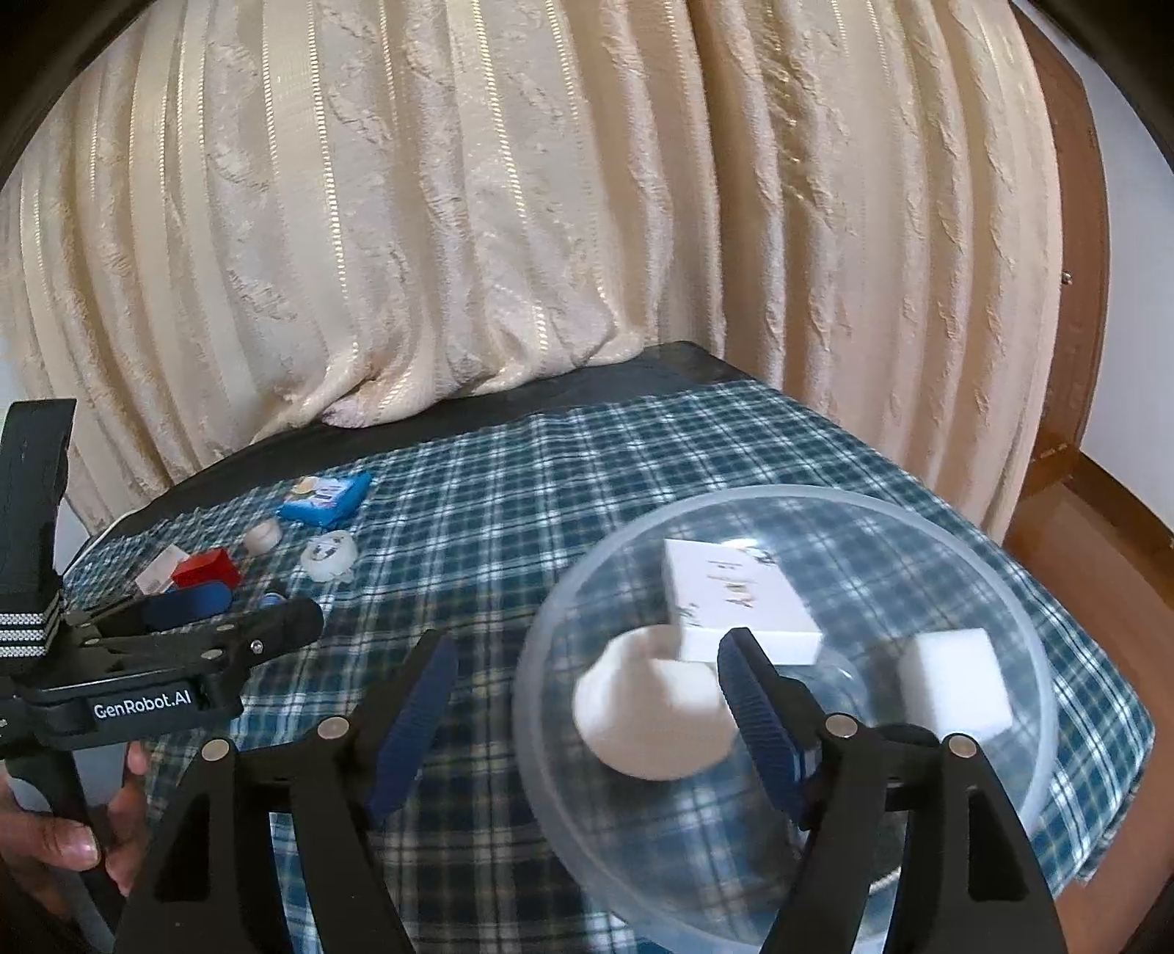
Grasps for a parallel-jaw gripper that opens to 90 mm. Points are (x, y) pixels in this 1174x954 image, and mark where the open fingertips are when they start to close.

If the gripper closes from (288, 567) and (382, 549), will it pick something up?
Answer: Yes

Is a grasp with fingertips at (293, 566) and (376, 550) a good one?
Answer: Yes

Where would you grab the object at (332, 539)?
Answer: [[295, 583], [367, 537]]

